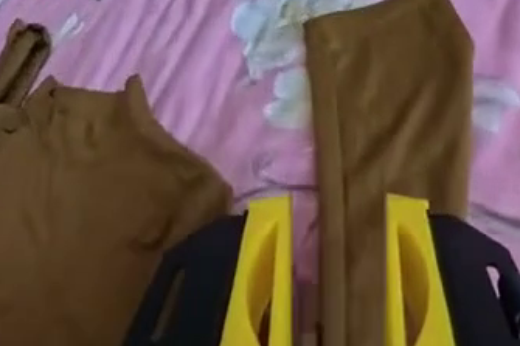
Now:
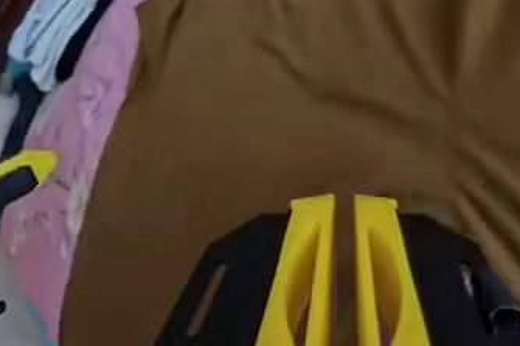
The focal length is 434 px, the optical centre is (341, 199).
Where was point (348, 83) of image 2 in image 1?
[75, 306]
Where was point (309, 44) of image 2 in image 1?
[56, 245]
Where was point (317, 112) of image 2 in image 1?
[49, 327]
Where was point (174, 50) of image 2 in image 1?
out of view
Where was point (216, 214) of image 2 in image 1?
out of view
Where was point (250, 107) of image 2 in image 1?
[5, 294]
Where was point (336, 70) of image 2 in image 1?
[68, 287]
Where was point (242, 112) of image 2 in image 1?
out of view
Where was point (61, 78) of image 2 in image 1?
out of view
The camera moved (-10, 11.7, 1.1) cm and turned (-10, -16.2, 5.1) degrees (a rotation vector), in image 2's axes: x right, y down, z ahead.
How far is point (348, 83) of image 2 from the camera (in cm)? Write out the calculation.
Same point in image 1: (75, 306)
Lens distortion: too large to triangulate
Estimated depth ≈ 29.8 cm
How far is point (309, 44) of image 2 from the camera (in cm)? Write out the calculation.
Same point in image 1: (56, 245)
Lens distortion: too large to triangulate
Estimated depth ≈ 32.9 cm
